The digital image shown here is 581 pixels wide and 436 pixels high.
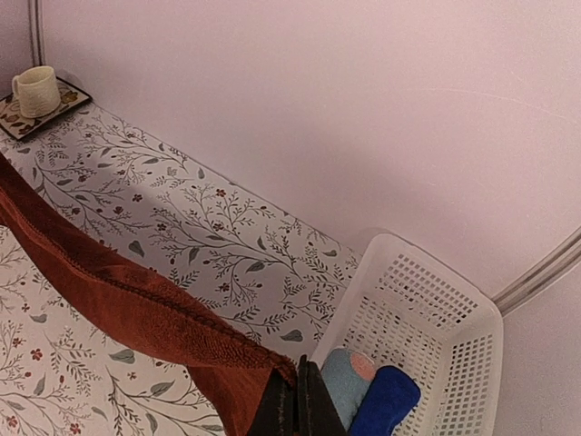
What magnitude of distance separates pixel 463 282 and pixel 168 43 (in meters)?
0.603

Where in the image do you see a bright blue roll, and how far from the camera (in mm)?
(383, 400), 307 mm

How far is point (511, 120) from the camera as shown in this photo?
0.977 ft

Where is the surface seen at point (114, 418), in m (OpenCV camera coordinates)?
(-0.203, 0.231, 0.261)

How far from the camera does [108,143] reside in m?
0.523

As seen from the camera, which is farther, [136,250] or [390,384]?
[136,250]

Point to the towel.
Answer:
(136, 304)

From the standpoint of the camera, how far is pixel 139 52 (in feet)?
1.505

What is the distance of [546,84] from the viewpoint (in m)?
0.251

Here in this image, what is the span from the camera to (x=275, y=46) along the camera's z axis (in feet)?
1.218

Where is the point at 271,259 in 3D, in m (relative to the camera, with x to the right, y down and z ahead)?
(-0.031, 0.067, 0.477)

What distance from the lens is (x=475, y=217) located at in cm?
39.8

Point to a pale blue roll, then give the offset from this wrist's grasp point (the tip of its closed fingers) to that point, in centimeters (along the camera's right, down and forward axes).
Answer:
(340,381), offset (5.5, 13.6, 22.3)

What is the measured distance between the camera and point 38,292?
1.029ft

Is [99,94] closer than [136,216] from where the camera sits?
No

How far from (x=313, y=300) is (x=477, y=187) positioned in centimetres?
28.8

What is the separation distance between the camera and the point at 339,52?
1.130 feet

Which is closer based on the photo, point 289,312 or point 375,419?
point 375,419

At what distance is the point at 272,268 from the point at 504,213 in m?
0.357

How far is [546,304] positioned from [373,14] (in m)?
0.481
